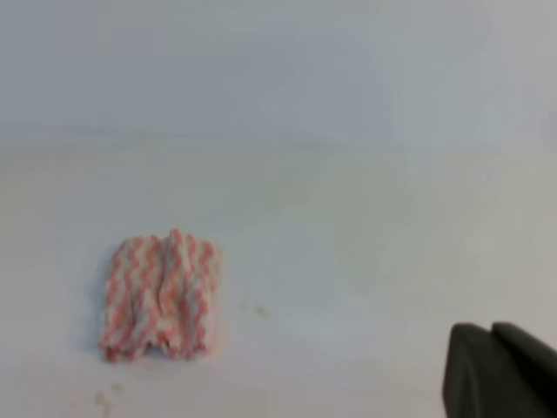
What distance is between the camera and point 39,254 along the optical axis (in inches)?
13.91

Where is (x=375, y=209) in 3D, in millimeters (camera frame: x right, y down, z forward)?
(90, -13, 445)

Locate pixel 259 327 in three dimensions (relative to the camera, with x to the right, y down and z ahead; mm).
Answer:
(-6, 63, 324)

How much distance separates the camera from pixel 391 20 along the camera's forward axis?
19.73 inches

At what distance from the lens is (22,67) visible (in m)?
0.504

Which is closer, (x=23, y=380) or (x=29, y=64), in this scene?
(x=23, y=380)

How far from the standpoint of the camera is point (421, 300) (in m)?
0.361

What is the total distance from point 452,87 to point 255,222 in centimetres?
27.5

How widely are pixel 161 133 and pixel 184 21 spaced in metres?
0.104

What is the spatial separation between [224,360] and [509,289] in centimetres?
21.6

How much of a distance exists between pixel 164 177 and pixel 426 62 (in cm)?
28.3

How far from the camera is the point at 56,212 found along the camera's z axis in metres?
0.392

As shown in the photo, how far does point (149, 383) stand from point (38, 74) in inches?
14.06

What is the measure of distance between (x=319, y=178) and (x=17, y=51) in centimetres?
30.3

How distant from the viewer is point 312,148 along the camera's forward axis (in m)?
0.518

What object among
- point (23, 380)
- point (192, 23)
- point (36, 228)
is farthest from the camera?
point (192, 23)

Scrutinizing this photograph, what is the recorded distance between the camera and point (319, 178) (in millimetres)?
474

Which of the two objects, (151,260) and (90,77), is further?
(90,77)

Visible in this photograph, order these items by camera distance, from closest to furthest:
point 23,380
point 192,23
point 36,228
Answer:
point 23,380, point 36,228, point 192,23

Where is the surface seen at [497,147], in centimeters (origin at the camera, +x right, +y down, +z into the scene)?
(24.3, -8.2, 56.8)

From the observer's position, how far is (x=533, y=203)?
48.6 cm

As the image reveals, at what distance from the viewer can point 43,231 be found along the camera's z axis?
0.373 meters

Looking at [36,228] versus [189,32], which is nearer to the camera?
[36,228]
